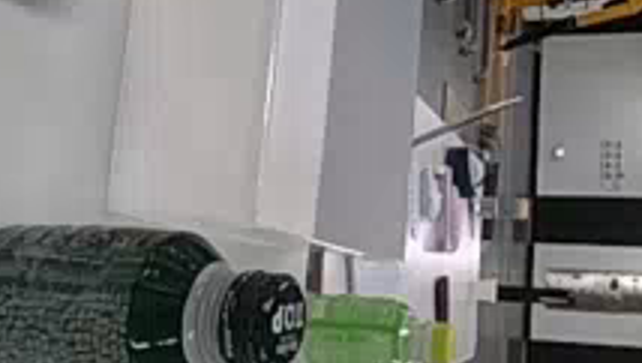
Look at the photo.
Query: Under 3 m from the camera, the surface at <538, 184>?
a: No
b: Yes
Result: a
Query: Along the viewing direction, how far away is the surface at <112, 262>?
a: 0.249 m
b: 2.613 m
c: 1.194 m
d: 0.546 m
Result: a
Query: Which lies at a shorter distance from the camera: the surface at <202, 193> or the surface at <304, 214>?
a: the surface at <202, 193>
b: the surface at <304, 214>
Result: a
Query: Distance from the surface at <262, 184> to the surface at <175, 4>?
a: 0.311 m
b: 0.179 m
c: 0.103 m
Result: b
